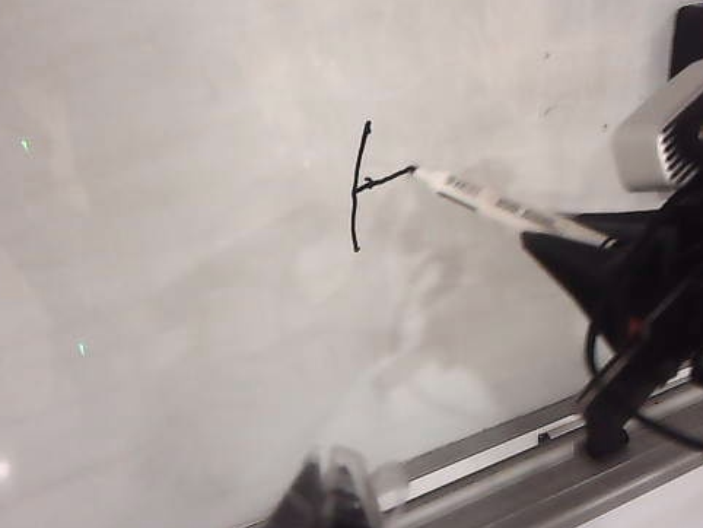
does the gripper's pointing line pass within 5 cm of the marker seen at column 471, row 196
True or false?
false
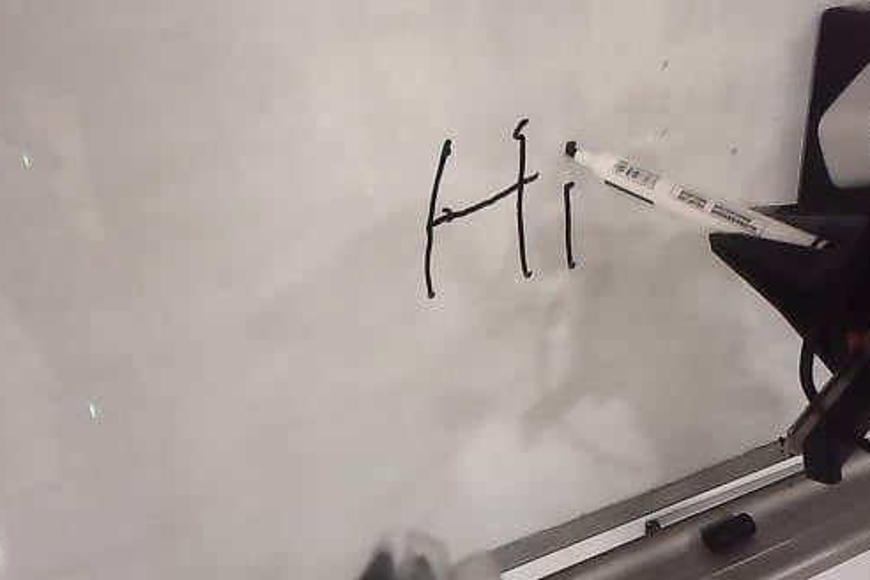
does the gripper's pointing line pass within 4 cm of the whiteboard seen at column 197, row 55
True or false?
false
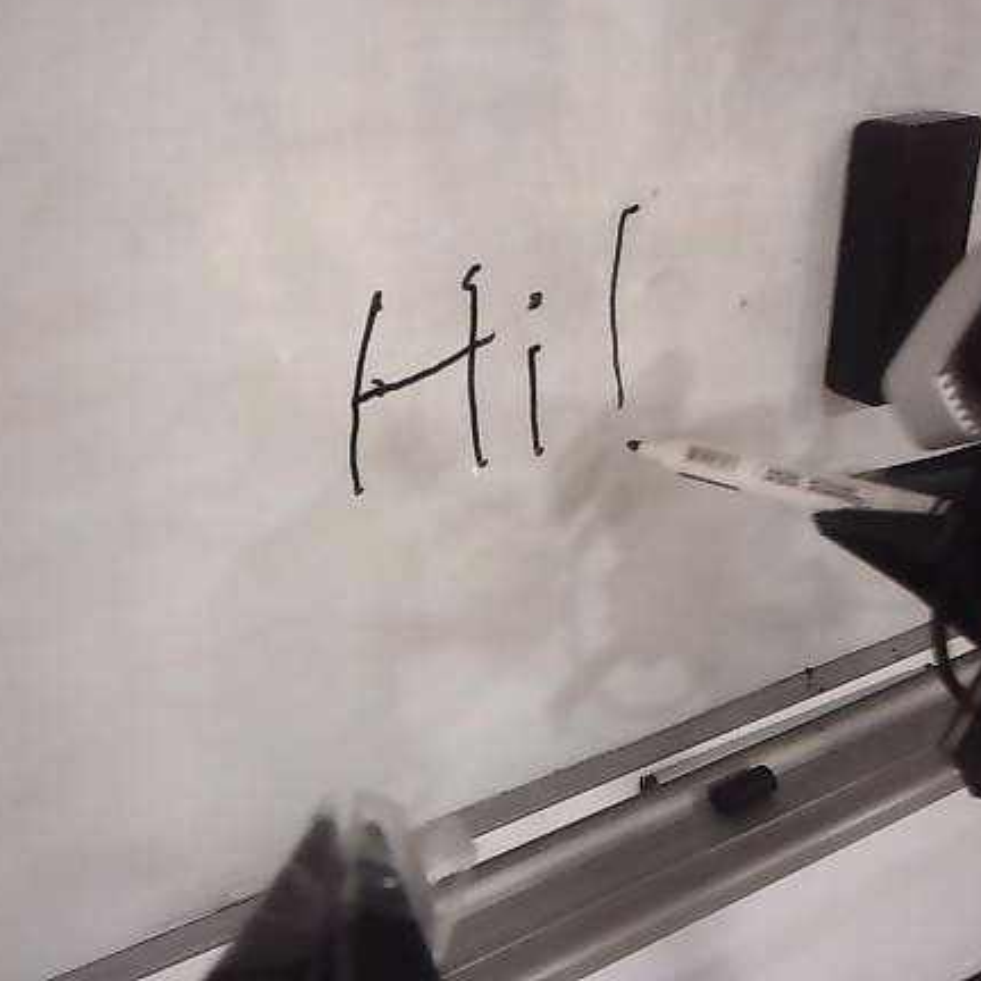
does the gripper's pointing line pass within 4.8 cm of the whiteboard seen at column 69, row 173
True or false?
false
